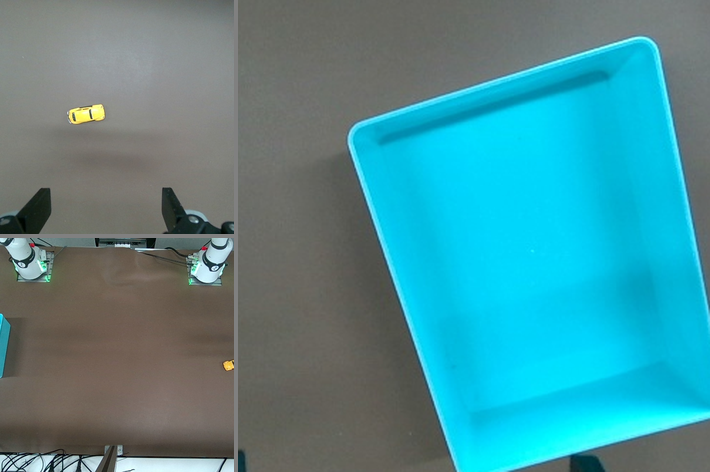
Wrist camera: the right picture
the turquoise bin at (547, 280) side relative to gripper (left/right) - right
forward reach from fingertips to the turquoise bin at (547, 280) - 15 in
